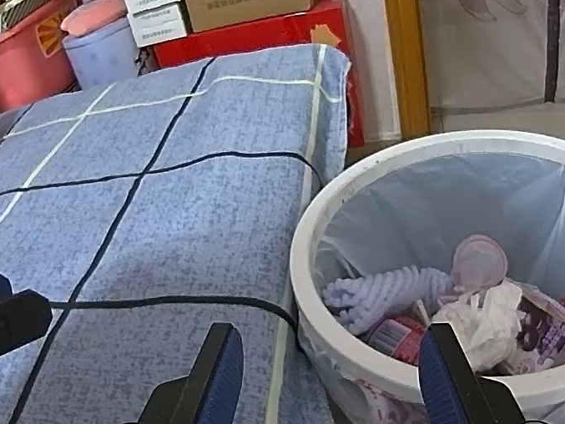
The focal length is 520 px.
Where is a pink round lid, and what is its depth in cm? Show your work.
Pixel: (479, 264)
Edges: (451, 270), (505, 254)
Apparent size = sqrt((505 - 451)^2 + (270 - 254)^2) = 56 px
True size: about 4.7 cm
Depth = focal length * true size / apparent size = 520 * 4.7 / 56 = 43.6 cm
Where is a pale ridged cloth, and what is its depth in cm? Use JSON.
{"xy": [386, 288], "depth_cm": 34.1}
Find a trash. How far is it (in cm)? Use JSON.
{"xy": [476, 317], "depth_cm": 28.8}
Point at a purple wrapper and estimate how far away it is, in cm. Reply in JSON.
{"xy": [552, 333], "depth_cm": 27.0}
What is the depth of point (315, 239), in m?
0.34
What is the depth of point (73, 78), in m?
1.07
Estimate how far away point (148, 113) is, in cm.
56.3
